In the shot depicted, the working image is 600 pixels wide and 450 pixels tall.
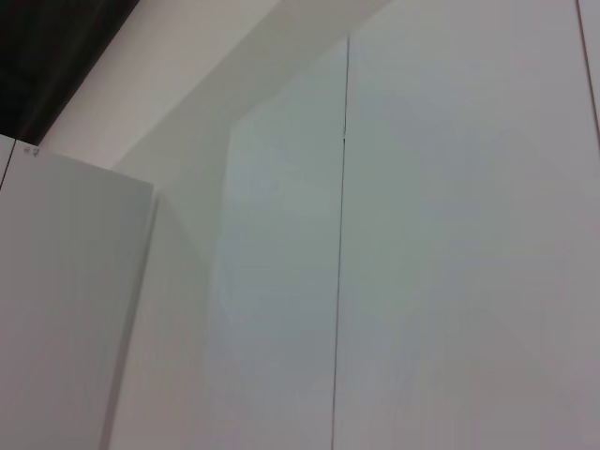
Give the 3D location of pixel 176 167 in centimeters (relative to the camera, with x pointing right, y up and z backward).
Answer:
(-36.2, 16.9, -158.9)

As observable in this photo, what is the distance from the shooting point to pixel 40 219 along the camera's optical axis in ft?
4.833

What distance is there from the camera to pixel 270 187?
3.533ft

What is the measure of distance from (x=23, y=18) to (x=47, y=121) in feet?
2.151

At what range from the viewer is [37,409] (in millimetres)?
1340

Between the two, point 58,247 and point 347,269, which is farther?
point 58,247

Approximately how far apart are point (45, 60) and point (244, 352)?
3294 millimetres

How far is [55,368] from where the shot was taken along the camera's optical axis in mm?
1385

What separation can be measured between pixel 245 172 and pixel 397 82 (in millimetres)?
417

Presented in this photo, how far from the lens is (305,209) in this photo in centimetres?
96.4

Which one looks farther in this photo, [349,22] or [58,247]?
[58,247]

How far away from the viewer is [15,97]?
3.913 metres

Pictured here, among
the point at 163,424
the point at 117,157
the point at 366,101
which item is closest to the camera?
the point at 366,101

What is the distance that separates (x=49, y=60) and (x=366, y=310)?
11.169ft

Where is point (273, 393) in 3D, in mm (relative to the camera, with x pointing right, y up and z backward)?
(-51, -258, -885)

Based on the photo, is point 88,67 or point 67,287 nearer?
point 67,287

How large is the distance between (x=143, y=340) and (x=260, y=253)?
0.544 metres

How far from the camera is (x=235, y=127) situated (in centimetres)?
127.9

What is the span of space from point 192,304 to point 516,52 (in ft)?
2.762

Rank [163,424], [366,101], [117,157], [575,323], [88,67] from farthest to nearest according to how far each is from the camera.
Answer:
1. [88,67]
2. [117,157]
3. [163,424]
4. [366,101]
5. [575,323]

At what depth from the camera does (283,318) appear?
0.919 m

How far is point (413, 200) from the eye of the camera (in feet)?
2.531

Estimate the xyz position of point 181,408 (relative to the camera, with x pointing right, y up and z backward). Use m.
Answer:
(-0.249, -0.361, -1.139)
